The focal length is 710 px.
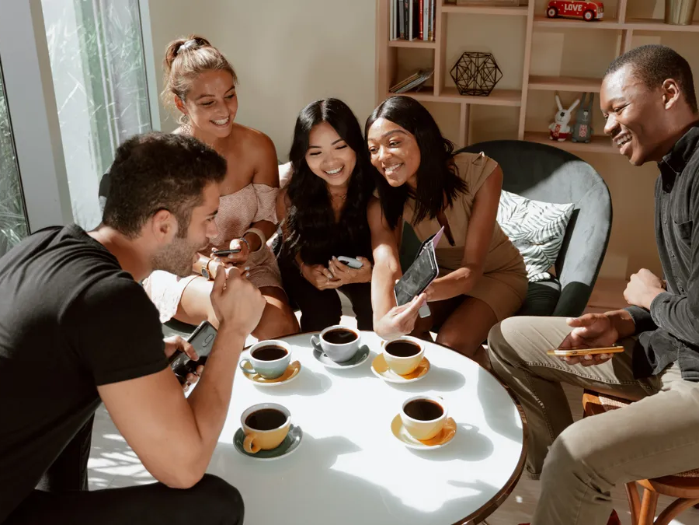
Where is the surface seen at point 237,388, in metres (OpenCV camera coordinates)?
(-0.27, 0.30, 1.71)

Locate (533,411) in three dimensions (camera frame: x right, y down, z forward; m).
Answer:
(0.52, 0.42, 2.01)

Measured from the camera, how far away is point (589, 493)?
5.02 feet

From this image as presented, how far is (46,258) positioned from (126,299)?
18 centimetres

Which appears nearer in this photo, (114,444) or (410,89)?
(114,444)

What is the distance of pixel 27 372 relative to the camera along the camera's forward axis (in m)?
1.18

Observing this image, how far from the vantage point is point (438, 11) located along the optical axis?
292 cm

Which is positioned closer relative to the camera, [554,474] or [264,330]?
[554,474]

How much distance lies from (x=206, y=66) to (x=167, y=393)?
1510 millimetres

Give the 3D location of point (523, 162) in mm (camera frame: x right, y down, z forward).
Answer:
(702, -403, 2852)

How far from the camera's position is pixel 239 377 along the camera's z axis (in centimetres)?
175

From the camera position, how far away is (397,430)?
1.50 metres

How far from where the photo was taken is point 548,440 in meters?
2.02

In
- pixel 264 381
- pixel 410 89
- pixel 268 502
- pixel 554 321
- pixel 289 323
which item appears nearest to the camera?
pixel 268 502

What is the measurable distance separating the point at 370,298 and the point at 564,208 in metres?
0.82

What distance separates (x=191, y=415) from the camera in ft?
4.17

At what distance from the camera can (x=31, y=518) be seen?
1274mm

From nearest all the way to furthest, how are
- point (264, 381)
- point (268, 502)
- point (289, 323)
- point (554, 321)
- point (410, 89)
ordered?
1. point (268, 502)
2. point (264, 381)
3. point (554, 321)
4. point (289, 323)
5. point (410, 89)

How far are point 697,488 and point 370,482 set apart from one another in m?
0.72

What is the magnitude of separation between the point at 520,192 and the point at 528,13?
0.73m

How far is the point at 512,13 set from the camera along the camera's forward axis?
291 centimetres

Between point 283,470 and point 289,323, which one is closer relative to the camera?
point 283,470

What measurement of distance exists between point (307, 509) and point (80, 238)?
65 centimetres
